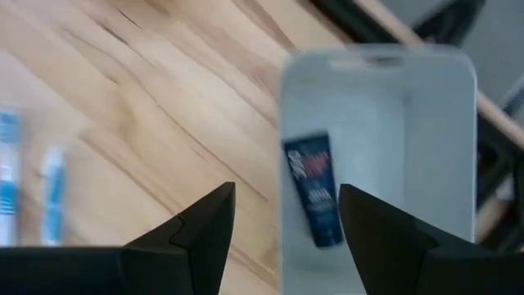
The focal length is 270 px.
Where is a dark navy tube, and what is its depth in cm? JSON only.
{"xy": [308, 151], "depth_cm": 25.6}
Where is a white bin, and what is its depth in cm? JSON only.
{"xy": [390, 103], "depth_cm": 26.2}
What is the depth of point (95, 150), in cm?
26.1
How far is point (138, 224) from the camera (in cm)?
26.3
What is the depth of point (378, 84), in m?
0.252
